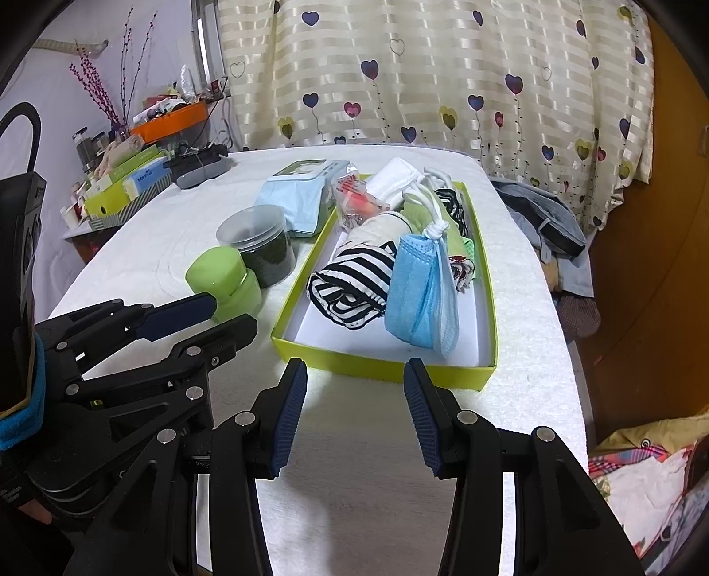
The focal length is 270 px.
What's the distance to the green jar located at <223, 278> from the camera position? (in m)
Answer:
0.191 metres.
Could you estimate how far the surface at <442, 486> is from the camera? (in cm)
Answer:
13.0 centimetres.
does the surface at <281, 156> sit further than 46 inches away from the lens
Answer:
No.
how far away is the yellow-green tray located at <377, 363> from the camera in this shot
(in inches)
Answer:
6.6 inches.
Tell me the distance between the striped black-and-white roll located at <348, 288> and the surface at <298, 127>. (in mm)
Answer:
707 millimetres.
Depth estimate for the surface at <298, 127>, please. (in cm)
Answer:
67.8 centimetres.
